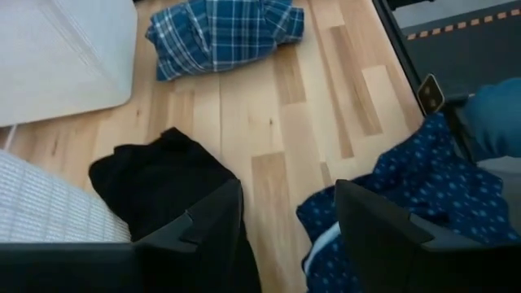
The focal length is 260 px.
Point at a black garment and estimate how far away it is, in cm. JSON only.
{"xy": [156, 177], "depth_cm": 31.8}
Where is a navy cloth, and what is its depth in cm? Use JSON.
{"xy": [422, 177], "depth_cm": 26.4}
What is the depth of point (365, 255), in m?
0.080
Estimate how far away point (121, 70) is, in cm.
43.6
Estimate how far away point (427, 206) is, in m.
0.247
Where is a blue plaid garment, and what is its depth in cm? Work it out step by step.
Position in the image: (210, 35)
Endpoints: (154, 44), (303, 18)
Size in the image = √((303 - 154)² + (44 - 18)²) = 151 px
Real size ≈ 23.7 cm
Depth = focal length · real size / size in the image = 260 · 23.7 / 151 = 40.8 cm
